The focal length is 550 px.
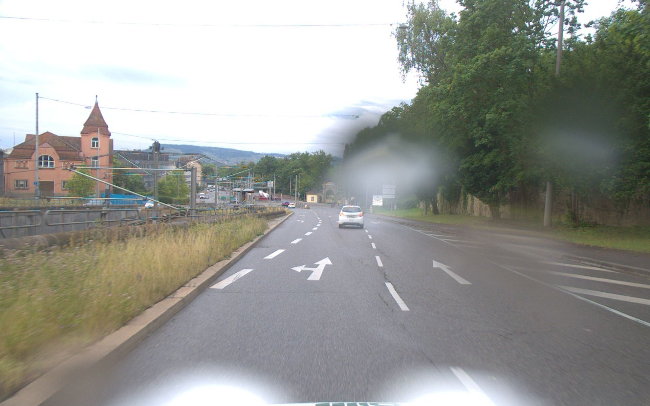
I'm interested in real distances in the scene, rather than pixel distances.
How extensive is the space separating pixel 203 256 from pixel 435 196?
47711mm

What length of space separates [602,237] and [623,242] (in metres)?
2.04

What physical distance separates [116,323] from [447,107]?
33.0 m

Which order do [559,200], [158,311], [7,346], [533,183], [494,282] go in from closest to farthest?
[7,346], [158,311], [494,282], [559,200], [533,183]

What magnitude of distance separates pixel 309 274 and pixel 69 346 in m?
7.61

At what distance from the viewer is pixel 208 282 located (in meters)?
10.3

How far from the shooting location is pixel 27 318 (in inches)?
208

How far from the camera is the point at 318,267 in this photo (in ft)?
45.8

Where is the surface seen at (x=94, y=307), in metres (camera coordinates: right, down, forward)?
(-2.70, 1.17, 6.25)

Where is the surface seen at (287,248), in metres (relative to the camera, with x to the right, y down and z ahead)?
(-1.56, 1.70, 19.78)

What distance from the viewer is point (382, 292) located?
9.93 metres

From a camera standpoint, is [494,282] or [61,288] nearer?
[61,288]

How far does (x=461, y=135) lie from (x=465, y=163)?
203 cm

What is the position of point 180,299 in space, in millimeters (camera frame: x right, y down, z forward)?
(-2247, 1423, 8178)

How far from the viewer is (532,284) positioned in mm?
11286

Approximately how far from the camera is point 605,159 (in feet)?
68.5

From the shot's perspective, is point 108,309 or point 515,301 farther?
point 515,301

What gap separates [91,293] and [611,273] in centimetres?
1204

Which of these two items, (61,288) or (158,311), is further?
(158,311)

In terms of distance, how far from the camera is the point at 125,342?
555 centimetres

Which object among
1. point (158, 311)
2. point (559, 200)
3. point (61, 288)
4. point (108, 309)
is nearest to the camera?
point (108, 309)

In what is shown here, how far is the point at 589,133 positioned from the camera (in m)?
20.7

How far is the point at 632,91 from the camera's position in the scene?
2049 centimetres
